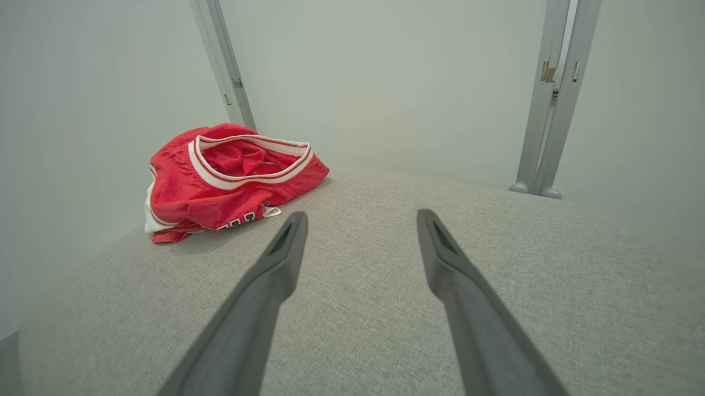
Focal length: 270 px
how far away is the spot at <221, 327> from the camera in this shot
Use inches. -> Around 2.4 inches.
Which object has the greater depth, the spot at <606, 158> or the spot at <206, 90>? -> My answer is the spot at <206, 90>.
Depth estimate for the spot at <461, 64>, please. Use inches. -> It's 23.3 inches away.
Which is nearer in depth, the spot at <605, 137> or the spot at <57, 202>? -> The closer one is the spot at <605, 137>.
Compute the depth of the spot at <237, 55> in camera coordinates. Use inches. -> Roughly 38.4 inches.
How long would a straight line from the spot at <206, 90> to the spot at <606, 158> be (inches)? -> About 43.1 inches, straight-line.
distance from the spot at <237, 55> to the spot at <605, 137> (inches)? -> My estimate is 43.1 inches.
